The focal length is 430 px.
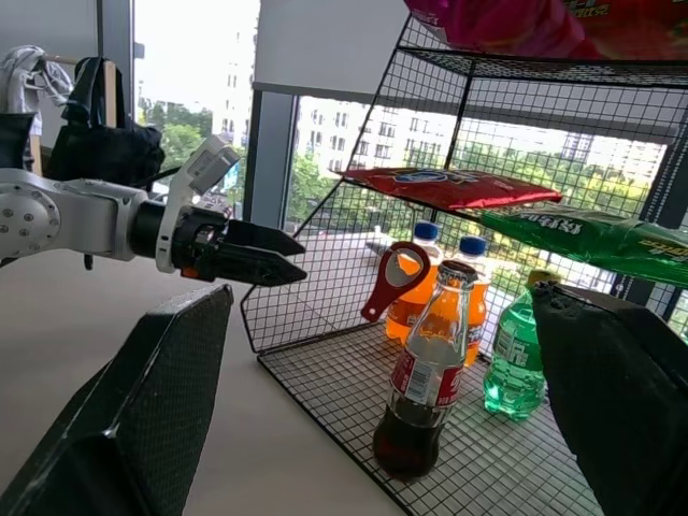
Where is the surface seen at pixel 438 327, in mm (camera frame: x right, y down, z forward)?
(74, 52, 320)

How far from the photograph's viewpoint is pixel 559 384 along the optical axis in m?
0.086

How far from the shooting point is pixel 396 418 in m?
0.332

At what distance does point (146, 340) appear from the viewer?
69 millimetres

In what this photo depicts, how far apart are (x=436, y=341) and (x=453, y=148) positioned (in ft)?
1.215

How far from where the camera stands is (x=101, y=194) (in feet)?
1.109

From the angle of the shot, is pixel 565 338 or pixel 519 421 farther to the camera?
pixel 519 421

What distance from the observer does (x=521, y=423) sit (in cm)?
43.0

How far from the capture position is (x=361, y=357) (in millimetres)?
499

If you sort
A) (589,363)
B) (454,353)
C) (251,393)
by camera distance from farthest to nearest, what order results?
(251,393) → (454,353) → (589,363)

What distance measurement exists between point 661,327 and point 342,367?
0.422 meters

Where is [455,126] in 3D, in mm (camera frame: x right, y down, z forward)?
(162, -185, 597)

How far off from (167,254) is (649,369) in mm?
342

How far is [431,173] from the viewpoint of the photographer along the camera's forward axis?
0.419 m

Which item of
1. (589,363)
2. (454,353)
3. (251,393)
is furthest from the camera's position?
(251,393)

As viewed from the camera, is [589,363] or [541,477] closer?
[589,363]

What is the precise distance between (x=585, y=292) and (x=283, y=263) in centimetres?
29.5

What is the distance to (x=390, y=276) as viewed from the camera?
1.386 ft

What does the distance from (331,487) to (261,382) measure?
13.6 cm

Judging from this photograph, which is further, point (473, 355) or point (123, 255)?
point (473, 355)

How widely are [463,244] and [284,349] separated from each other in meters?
0.235

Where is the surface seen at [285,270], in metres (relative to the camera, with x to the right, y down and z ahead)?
(-0.047, 0.011, 0.365)

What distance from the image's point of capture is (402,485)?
0.334m
